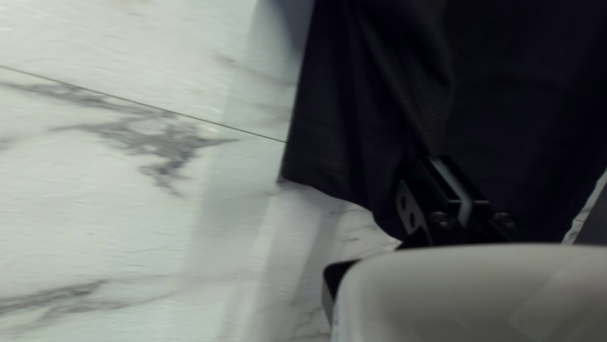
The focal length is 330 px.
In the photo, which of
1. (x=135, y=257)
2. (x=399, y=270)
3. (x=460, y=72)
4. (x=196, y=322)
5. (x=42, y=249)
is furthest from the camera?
(x=460, y=72)

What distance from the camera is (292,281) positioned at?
11.60 inches

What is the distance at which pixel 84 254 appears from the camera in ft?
0.69

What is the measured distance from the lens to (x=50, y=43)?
16.8cm

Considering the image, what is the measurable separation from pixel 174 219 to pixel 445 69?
18.7 centimetres

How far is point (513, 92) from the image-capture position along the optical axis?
33.6 cm

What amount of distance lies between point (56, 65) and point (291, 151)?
5.54 inches

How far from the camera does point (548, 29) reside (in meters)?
0.33

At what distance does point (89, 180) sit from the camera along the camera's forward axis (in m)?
0.20

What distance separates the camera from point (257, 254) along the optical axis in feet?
0.88

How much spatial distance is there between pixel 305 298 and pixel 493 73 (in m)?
0.28

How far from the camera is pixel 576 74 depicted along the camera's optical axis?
0.37 m

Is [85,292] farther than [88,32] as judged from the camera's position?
Yes

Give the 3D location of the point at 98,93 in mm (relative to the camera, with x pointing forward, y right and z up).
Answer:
(185, -109, 44)

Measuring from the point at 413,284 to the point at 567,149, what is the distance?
471 millimetres

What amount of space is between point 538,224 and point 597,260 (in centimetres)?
45.6

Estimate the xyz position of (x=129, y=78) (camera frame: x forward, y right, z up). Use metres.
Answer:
(0.189, -0.093, 0.054)

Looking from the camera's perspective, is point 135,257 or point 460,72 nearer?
point 135,257

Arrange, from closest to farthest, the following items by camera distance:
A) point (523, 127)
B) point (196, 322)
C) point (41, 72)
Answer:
1. point (41, 72)
2. point (196, 322)
3. point (523, 127)

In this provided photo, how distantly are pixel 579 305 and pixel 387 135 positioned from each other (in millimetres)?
111

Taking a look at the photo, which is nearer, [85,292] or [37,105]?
[37,105]

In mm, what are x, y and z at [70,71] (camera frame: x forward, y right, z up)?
(176, -118, 54)

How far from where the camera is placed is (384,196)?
0.17 meters
